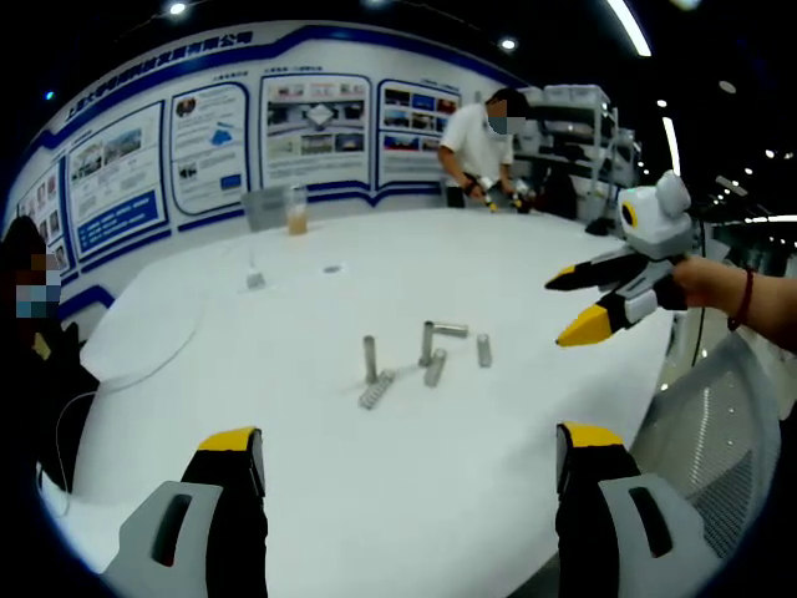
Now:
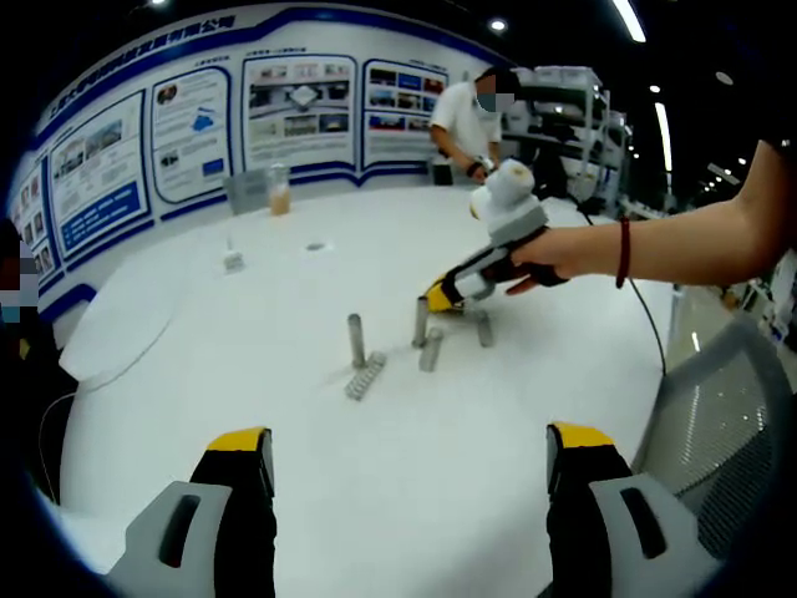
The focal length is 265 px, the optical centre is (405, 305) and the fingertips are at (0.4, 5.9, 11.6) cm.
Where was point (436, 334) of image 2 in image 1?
[441, 354]
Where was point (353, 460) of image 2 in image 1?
[362, 461]
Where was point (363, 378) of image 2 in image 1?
[374, 391]
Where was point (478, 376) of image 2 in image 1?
[480, 393]
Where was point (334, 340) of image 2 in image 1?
[348, 358]
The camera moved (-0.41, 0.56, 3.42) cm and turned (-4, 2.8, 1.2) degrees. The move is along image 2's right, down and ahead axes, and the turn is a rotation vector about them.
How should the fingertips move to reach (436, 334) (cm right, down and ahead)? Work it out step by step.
In image 1: (441, 354)
Lens distortion: small
Corrected for the turn = (441, 354) rotated by (4, -2.8, -1.2) degrees = (428, 334)
Parallax in x = 428 - 436 = -8 px, too small to triangulate
Depth by eye ≈ 28.7 cm
Right of the camera = (x - centre x) × depth / focal length = (436 - 405) × 28.7 / 265 = 3.4 cm
Down from the camera = (y - centre y) × depth / focal length = (334 - 305) × 28.7 / 265 = 3.1 cm
Offset = (right, down, depth) - fingertips = (3.4, 3.1, 28.7) - (0.4, 5.9, 11.6) = (3.0, -2.8, 17.1) cm
Between the fingers? no
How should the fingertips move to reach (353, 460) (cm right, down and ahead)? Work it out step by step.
In image 1: (362, 461)
Lens distortion: too large to triangulate
Depth by eye ≈ 17.0 cm
Right of the camera ≈ -3.9 cm
Down from the camera ≈ 11.5 cm
Offset = (right, down, depth) - fingertips = (-3.9, 11.5, 17.0) - (0.4, 5.9, 11.6) = (-4.3, 5.6, 5.4) cm
Between the fingers? no
